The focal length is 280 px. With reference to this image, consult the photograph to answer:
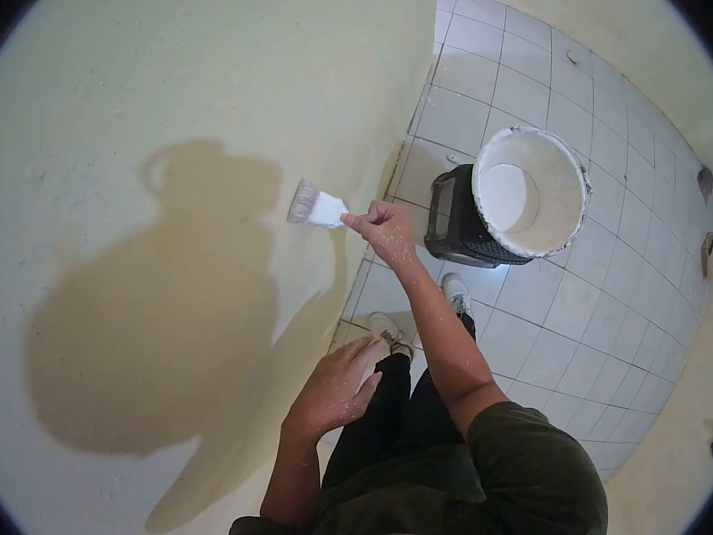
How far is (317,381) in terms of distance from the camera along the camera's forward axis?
342 millimetres

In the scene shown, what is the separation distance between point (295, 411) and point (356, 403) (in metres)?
0.078

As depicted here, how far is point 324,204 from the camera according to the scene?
0.390m

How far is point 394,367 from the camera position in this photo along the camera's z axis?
3.265ft

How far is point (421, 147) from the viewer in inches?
43.20

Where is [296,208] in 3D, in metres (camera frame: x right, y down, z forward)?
(-0.081, -0.080, 0.357)

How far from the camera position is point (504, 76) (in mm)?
927

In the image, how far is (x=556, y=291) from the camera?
1.057 metres

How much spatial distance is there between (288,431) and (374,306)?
37.15 inches

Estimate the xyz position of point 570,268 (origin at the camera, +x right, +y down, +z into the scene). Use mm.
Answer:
(1038, -3, 1029)

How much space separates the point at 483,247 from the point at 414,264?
411 mm

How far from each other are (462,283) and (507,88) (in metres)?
0.973

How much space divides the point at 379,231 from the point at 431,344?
187 millimetres

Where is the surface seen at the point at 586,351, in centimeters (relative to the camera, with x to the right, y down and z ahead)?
(123.8, 43.5, 102.9)

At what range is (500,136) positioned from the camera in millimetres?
477

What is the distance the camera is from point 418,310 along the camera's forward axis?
403 millimetres

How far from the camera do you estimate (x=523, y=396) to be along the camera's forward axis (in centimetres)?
111.7
